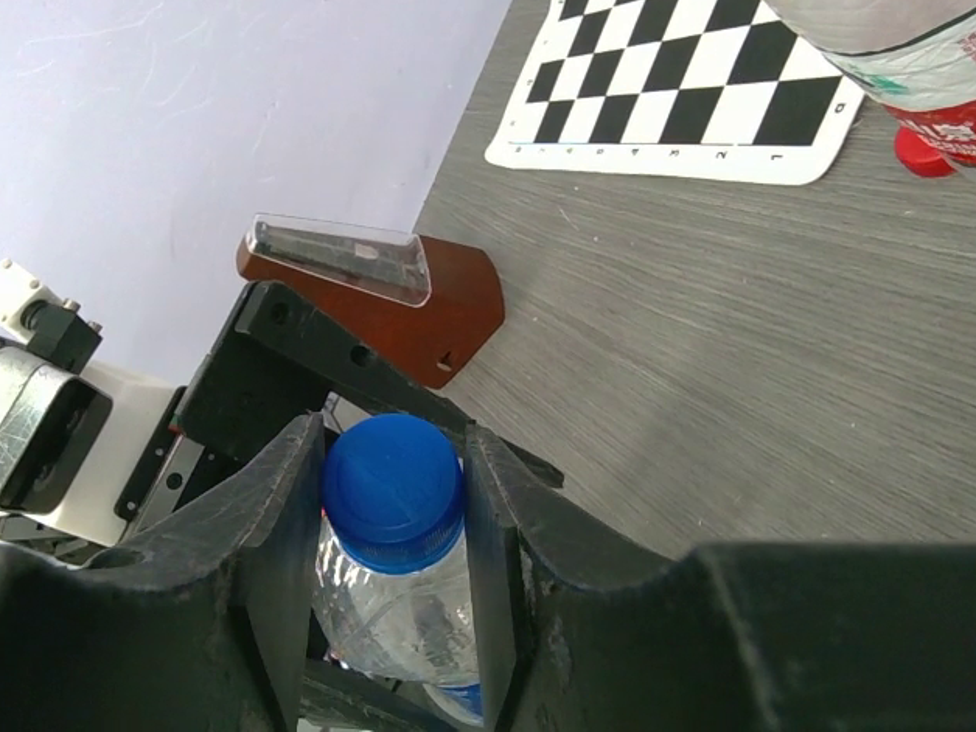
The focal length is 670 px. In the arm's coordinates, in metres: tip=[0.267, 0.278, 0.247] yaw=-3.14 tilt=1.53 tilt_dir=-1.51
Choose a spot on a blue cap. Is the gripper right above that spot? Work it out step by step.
Blue cap: at (390, 482)
Going straight down, the gripper lands at: (914, 598)
Gap right in the picture ≈ 0.009 m (measured parallel to the ground, though from here the point appears left of the landing spot)
Gap up in the picture ≈ -0.016 m (measured parallel to the ground, though from here the point appears above the landing spot)
Picture right, in the arm's axes = (cos(yaw), sin(yaw)) = (cos(-3.14), sin(-3.14)) = (-1.000, -0.002)
Picture up, in the arm's axes = (-sin(yaw), cos(yaw)) = (0.002, -1.000)
Move = gap right * picture right + gap up * picture up = 0.009 * (-1.000, -0.002) + (-0.016) * (0.002, -1.000) = (-0.009, 0.016) m
Target = tip + move = (0.267, 0.278) + (-0.009, 0.016) = (0.258, 0.294) m
Distance to move = sqrt((-0.009)^2 + 0.016^2) = 0.018 m
Lined up (within 0.02 m)? 0.018 < 0.02, so yes
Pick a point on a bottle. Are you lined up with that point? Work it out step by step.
Bottle: at (948, 52)
Going straight down, the gripper lands at: (914, 598)
Gap right in the picture ≈ 0.108 m
Gap up in the picture ≈ 0.100 m
Picture right, in the arm's axes = (cos(yaw), sin(yaw)) = (cos(-3.14), sin(-3.14)) = (-1.000, -0.002)
Picture up, in the arm's axes = (-sin(yaw), cos(yaw)) = (0.002, -1.000)
Move = gap right * picture right + gap up * picture up = 0.108 * (-1.000, -0.002) + 0.100 * (0.002, -1.000) = (-0.108, -0.100) m
Target = tip + move = (0.267, 0.278) + (-0.108, -0.100) = (0.159, 0.178) m
Distance to move = sqrt((-0.108)^2 + (-0.100)^2) = 0.147 m
Lined up (within 0.02 m)? 0.147 >= 0.02, so no
